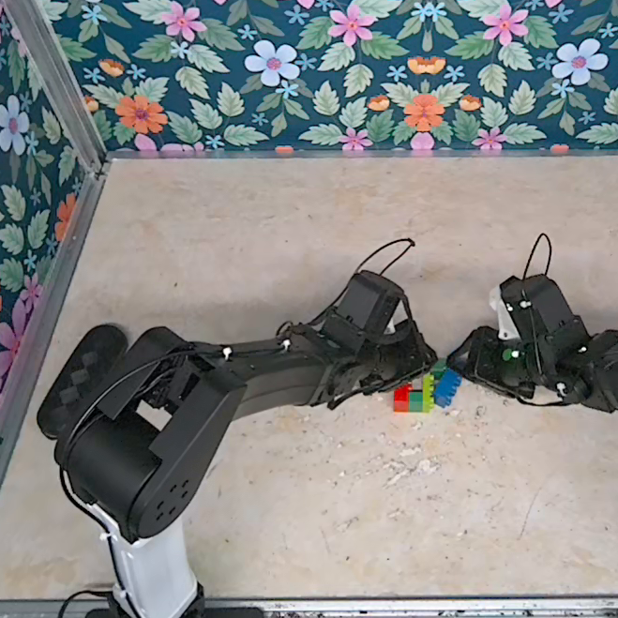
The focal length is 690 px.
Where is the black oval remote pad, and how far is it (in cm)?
(103, 350), 95.8 cm
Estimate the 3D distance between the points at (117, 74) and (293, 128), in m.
0.301
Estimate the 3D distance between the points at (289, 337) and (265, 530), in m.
0.305
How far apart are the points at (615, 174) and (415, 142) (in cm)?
35.7
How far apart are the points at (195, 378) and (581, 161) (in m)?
0.882
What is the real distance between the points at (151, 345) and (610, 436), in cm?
63.7
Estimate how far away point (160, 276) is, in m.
1.065
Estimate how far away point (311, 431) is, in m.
0.908
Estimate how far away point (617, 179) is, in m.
1.210
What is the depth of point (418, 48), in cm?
109.5
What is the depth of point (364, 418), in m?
0.921
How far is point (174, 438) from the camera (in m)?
0.487
